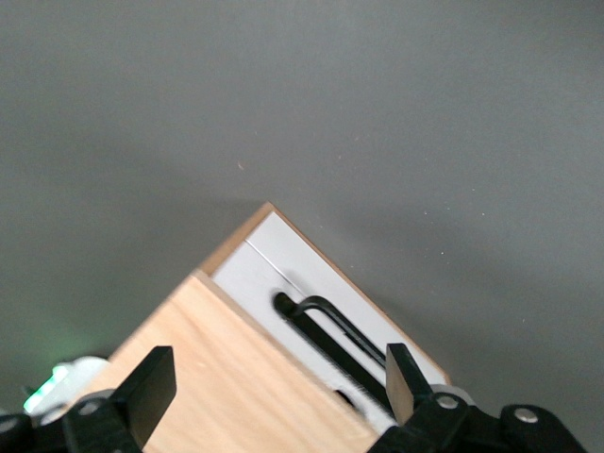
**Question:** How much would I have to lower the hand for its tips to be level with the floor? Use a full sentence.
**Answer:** The tool tip's height over the floor is 29.8 centimeters.

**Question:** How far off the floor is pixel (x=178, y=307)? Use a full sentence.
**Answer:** Pixel (x=178, y=307) is 20.7 centimeters above the floor.

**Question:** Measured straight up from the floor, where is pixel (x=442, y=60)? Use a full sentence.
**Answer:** Pixel (x=442, y=60) is 0.0 centimeters above the floor.

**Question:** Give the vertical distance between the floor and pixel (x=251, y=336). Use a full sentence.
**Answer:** Relative to the floor, the height of pixel (x=251, y=336) is 20.9 centimeters.

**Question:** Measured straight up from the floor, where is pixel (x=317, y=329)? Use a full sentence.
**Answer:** Pixel (x=317, y=329) is 16.0 centimeters above the floor.

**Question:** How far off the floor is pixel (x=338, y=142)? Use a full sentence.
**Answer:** Measured up from the floor, pixel (x=338, y=142) is at 0.0 centimeters.

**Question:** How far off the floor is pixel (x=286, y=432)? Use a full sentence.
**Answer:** Measured up from the floor, pixel (x=286, y=432) is at 20.9 centimeters.

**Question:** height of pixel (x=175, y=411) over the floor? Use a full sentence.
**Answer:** Pixel (x=175, y=411) is 21.1 centimeters above the floor.

